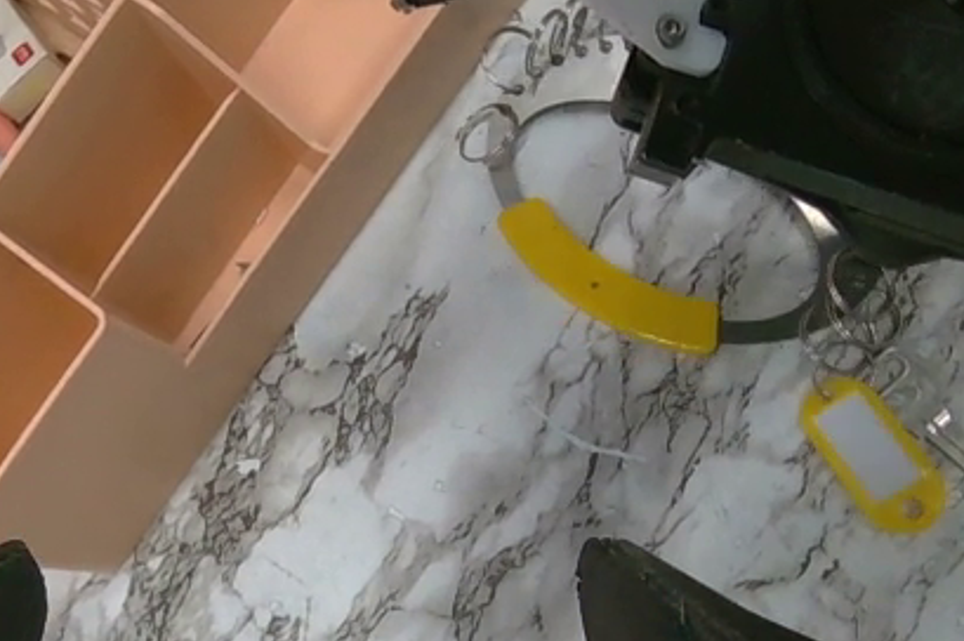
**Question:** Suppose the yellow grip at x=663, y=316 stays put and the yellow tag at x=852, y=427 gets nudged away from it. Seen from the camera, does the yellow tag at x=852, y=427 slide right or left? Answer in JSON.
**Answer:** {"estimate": "right"}

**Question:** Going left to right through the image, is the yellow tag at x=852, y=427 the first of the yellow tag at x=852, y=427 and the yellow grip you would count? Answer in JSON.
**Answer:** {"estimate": "no"}

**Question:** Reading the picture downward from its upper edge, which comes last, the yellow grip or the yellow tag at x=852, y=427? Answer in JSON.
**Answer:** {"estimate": "the yellow tag"}

